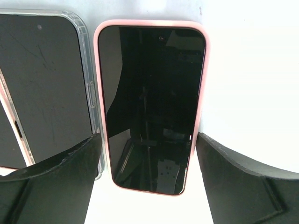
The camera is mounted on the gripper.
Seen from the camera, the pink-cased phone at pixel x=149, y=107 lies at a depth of 5 inches.
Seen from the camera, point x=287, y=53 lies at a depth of 4 inches.
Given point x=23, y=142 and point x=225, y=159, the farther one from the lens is point x=23, y=142.
